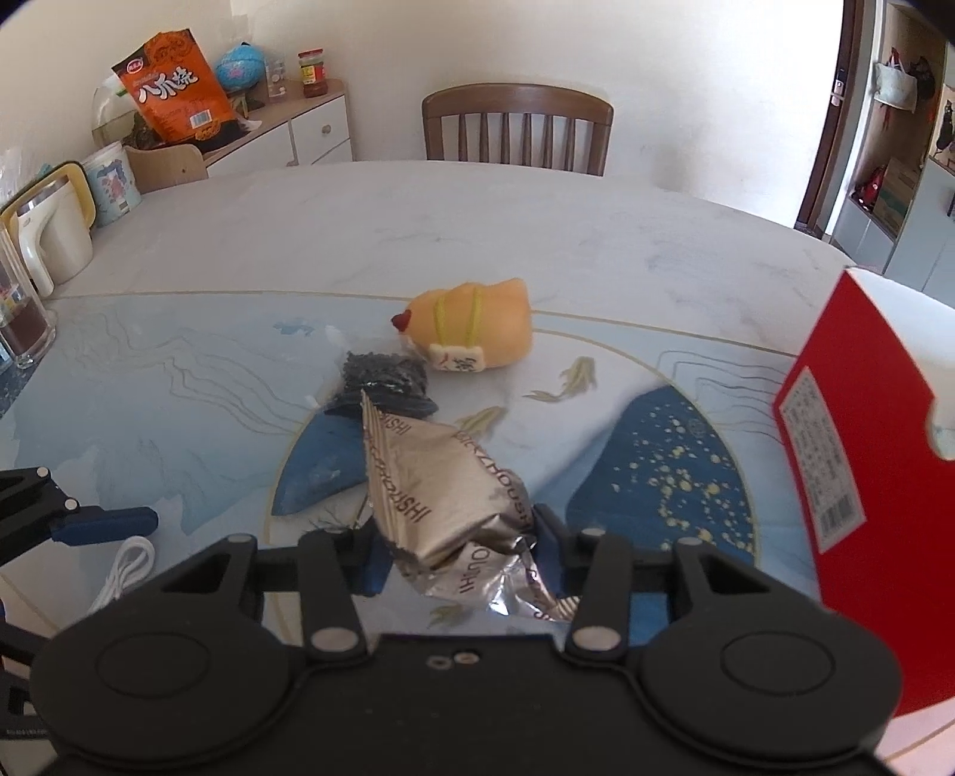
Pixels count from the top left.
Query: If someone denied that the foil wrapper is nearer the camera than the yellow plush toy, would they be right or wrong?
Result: wrong
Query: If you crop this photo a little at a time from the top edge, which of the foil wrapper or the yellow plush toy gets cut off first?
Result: the yellow plush toy
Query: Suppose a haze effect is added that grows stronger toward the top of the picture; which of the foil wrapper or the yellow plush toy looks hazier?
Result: the yellow plush toy
